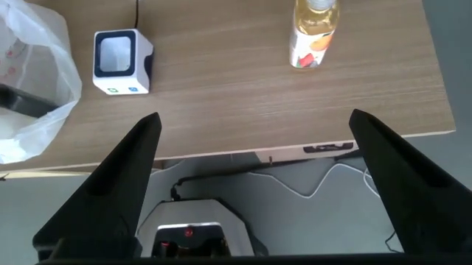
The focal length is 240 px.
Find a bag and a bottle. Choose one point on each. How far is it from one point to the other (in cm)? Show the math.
Bag: at (38, 70), depth ≈ 55.3 cm
Bottle: at (317, 12), depth ≈ 31.7 cm
Difference across the image ≈ 56.9 cm
Depth difference = 55.3 - 31.7 = 23.6 cm
Total distance = √(difference across the image² + depth difference²) = √(56.9² + 23.6²) = 61.6 cm
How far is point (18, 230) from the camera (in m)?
1.241
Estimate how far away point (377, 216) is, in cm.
107.2
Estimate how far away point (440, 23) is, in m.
1.209
